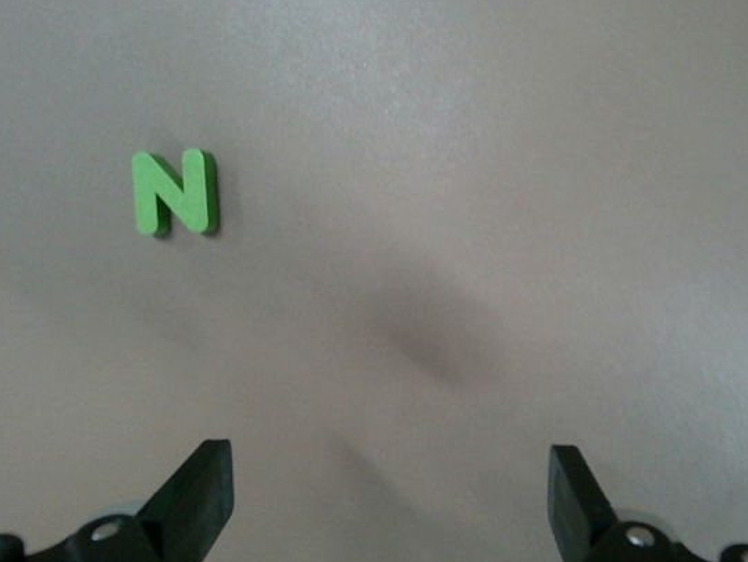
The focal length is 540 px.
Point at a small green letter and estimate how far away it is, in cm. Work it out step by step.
Pixel: (163, 194)
Edge pixels: (135, 195), (215, 190)
Apparent size = √((215 − 135)² + (195 − 190)²) = 80 px
Real size ≈ 3.1 cm
Depth = focal length × real size / apparent size = 540 × 3.1 / 80 = 20.9 cm
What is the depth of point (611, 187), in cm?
19.6
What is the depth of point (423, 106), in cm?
20.0
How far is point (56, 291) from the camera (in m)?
0.219
